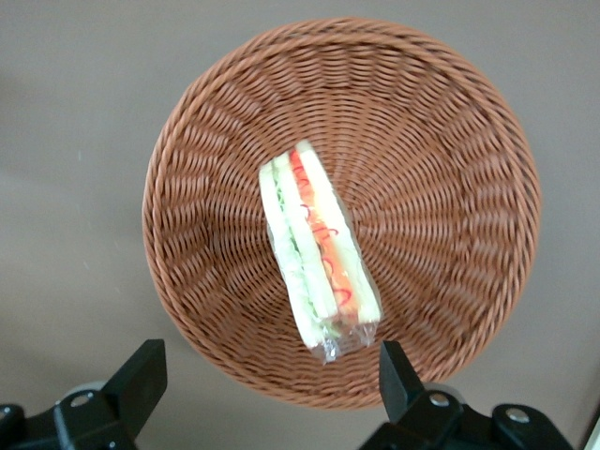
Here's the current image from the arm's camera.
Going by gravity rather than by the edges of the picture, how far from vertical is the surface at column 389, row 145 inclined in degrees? 88°.
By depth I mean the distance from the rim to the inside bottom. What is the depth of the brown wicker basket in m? 0.048 m.
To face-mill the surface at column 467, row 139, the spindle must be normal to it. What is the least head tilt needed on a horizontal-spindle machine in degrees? 29°.
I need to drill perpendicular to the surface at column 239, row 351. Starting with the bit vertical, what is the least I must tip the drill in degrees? 59°.
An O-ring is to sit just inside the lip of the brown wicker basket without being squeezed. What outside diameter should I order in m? 0.274 m.
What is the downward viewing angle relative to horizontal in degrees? 82°.
